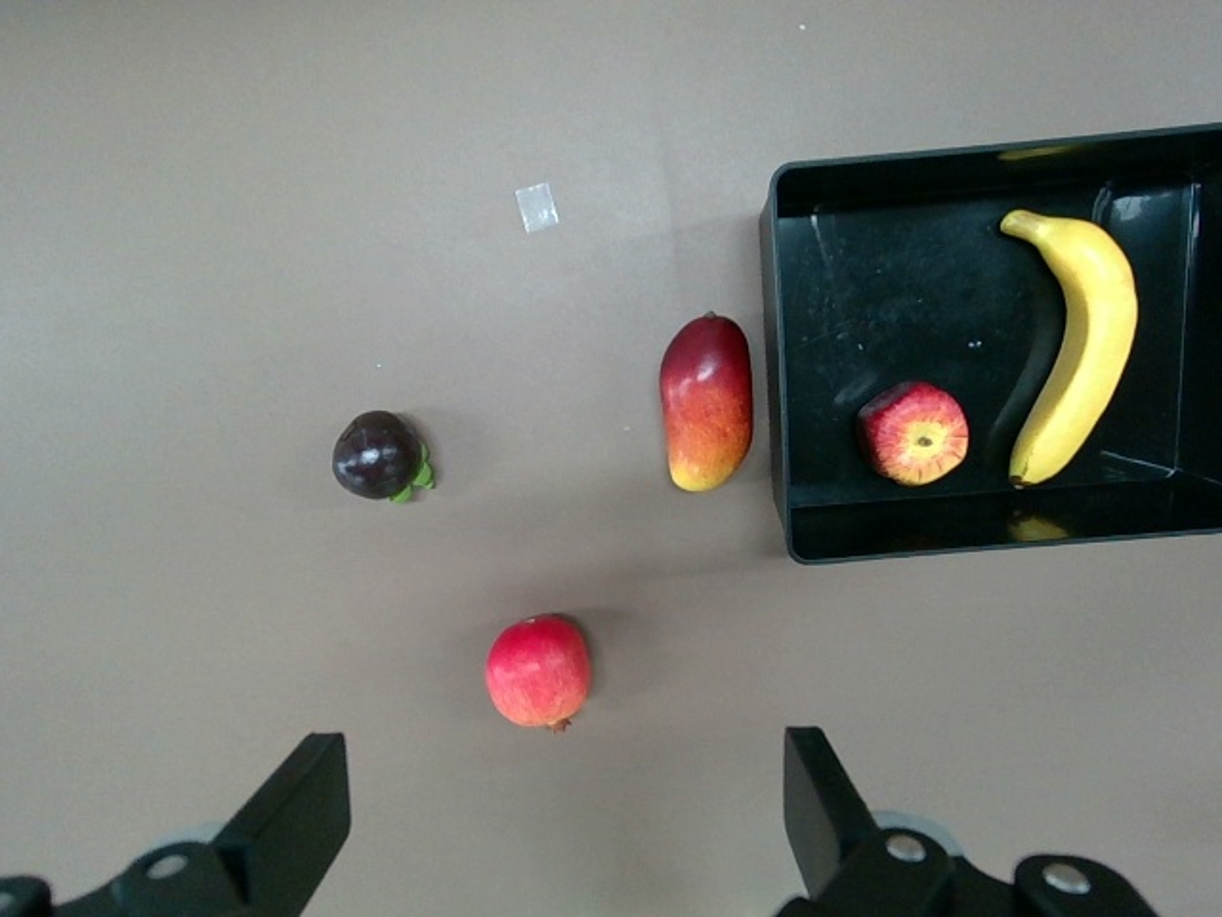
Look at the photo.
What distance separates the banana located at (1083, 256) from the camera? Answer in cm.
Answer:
48.8 cm.
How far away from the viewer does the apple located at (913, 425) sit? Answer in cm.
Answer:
48.0 cm.
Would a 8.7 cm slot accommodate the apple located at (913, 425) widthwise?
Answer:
Yep.
